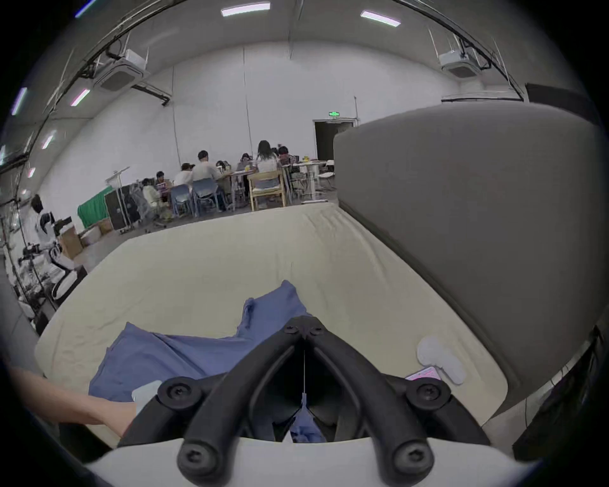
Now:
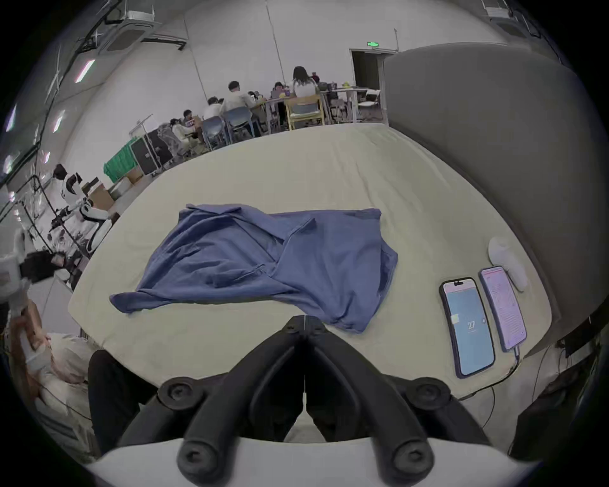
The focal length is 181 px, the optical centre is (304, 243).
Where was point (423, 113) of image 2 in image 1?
[367, 195]
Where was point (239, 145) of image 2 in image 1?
[196, 226]
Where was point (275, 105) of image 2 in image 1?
[241, 177]
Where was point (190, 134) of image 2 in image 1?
[159, 198]
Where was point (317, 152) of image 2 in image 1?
[260, 248]
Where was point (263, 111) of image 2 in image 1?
[229, 182]
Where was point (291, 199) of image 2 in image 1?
[225, 310]
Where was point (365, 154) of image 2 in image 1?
[305, 249]
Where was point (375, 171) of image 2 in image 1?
[310, 272]
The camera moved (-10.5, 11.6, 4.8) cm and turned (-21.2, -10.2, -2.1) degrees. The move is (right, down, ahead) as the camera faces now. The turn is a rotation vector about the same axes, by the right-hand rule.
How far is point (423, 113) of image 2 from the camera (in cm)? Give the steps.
Same point in image 1: (367, 195)
Lens distortion: too large to triangulate
Estimated depth ~ 56.9 cm
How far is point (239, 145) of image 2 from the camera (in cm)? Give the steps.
Same point in image 1: (196, 226)
Lens distortion: too large to triangulate
Estimated depth ~ 114.5 cm
